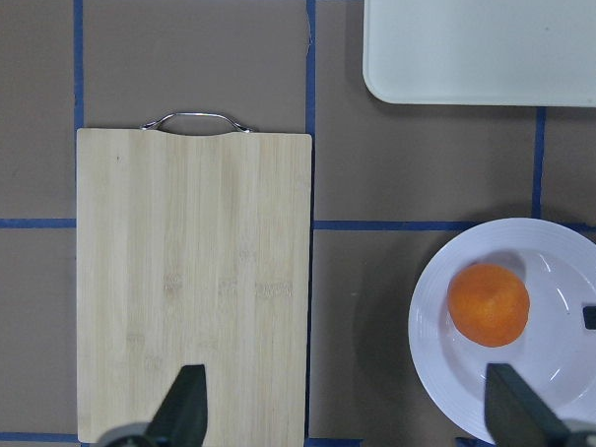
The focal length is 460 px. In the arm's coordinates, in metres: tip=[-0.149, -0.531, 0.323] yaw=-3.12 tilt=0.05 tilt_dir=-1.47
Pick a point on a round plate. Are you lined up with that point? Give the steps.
Round plate: pixel (566, 360)
Where the gripper would land: (319, 249)
Error right in the picture ~ 0.264 m
Error up in the picture ~ -0.122 m
Picture right, in the arm's axes = (cos(yaw), sin(yaw)) = (cos(-3.12), sin(-3.12)) = (-1.000, -0.022)
Picture up, in the arm's axes = (-sin(yaw), cos(yaw)) = (0.022, -1.000)
Move = error right * picture right + error up * picture up = 0.264 * (-1.000, -0.022) + (-0.122) * (0.022, -1.000) = (-0.267, 0.116) m
New position = tip + move = (-0.149, -0.531) + (-0.267, 0.116) = (-0.416, -0.415) m
Length of the move = sqrt((-0.267)**2 + 0.116**2) = 0.291 m
Lined up (within 0.02 m)? 0.291 >= 0.02, so no
